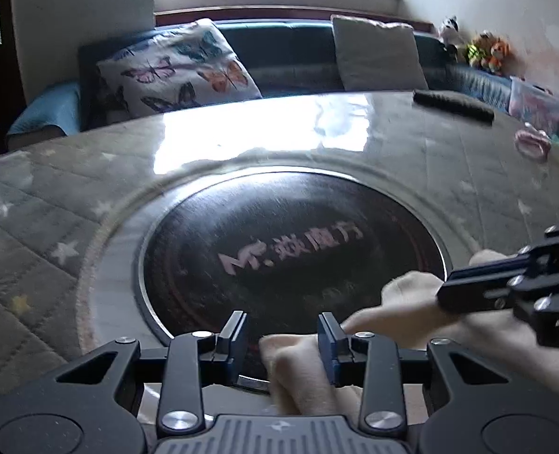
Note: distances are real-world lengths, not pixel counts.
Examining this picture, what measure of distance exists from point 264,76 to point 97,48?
876 millimetres

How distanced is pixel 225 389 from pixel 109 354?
99 mm

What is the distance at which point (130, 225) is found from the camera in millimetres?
274

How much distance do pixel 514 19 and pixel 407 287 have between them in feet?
7.837

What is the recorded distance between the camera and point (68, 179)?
33.5 centimetres

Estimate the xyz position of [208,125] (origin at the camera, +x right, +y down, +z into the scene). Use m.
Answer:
(-0.094, -0.135, 0.446)

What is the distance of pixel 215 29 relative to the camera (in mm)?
1448

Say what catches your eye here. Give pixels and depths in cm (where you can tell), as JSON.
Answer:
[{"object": "butterfly cushion", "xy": [181, 68], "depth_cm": 133.2}, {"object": "table", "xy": [22, 280], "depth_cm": 21.3}, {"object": "beige garment", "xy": [412, 318], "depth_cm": 17.3}, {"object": "black glass disc", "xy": [290, 253]}, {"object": "black remote", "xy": [452, 104], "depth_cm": 56.8}]

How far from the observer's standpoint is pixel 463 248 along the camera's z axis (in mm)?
259

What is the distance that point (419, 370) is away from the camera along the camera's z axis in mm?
90

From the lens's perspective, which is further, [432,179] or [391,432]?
[432,179]

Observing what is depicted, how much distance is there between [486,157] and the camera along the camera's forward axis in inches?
15.97

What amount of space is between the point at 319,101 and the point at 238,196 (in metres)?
0.308

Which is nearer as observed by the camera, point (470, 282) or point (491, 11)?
point (470, 282)

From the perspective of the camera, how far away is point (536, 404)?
0.052 meters

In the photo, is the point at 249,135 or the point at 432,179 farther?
the point at 249,135

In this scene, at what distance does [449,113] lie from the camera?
1.815ft

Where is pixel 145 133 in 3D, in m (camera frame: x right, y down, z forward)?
(-0.177, -0.124, 0.428)
